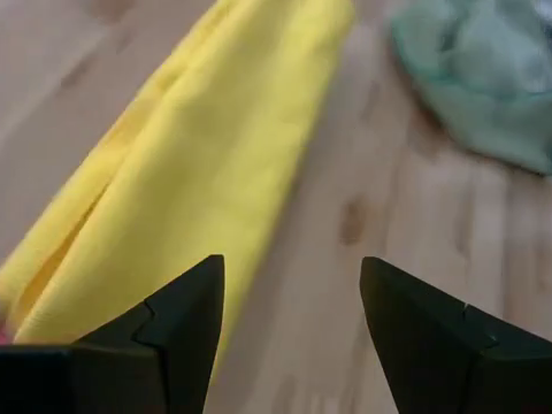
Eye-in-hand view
nearest to cam (the point at 490,138|the point at 431,362) = point at 431,362
the point at 267,322 vs the point at 350,235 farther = point at 350,235
line length the point at 431,362 to the point at 267,322 (cm) = 14.2
farther item, the point at 493,198 vs the point at 431,245 = point at 493,198
est. distance the point at 490,138 to the point at 431,245 (cm) = 14.4
the point at 28,258 camera depth (cm) = 15.0
